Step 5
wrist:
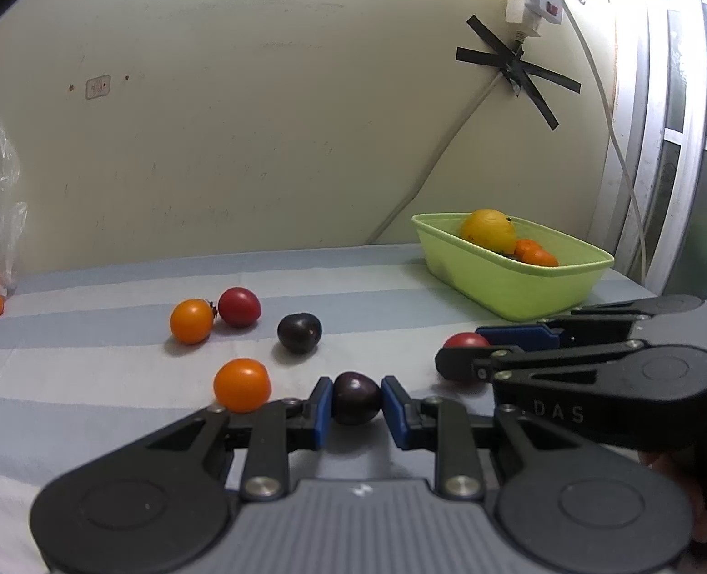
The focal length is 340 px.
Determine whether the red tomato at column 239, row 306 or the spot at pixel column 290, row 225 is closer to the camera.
the red tomato at column 239, row 306

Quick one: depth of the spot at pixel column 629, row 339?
10.8 cm

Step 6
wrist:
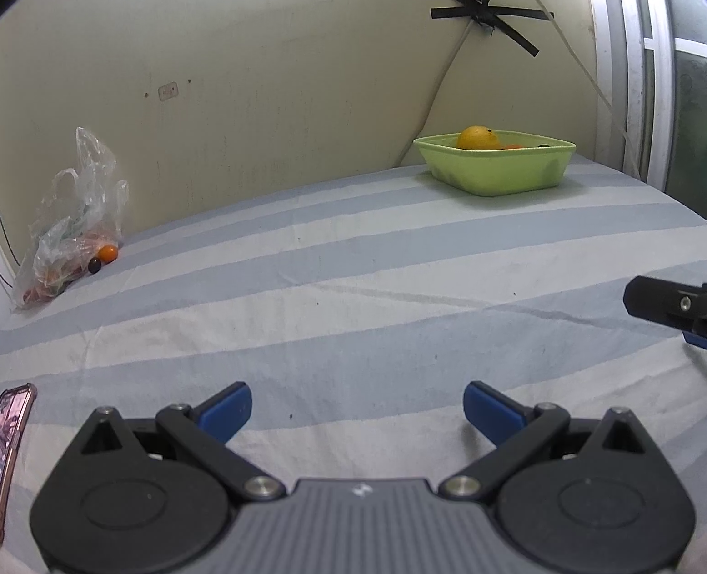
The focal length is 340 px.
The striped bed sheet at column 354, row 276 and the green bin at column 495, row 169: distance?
19.6 cm

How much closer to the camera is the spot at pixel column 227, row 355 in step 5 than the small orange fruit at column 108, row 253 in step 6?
22.4 cm

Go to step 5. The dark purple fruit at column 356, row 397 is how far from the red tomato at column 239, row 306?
12.2 cm

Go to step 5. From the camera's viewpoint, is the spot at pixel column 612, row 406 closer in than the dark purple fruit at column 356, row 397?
yes

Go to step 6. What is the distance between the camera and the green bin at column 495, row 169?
31.7 cm

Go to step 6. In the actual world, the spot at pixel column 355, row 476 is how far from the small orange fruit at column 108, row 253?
50.4 cm

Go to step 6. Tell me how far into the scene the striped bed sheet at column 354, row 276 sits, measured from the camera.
25.8 cm

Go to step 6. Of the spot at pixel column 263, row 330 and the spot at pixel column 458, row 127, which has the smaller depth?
the spot at pixel column 263, row 330

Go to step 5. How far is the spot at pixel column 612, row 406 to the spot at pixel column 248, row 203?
37.3 cm

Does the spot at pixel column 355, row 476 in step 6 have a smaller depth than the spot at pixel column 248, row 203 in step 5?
yes

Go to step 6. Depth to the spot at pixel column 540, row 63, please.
42.7 cm

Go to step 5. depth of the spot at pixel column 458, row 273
28.8 cm

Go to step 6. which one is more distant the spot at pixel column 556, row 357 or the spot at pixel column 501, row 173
the spot at pixel column 501, row 173

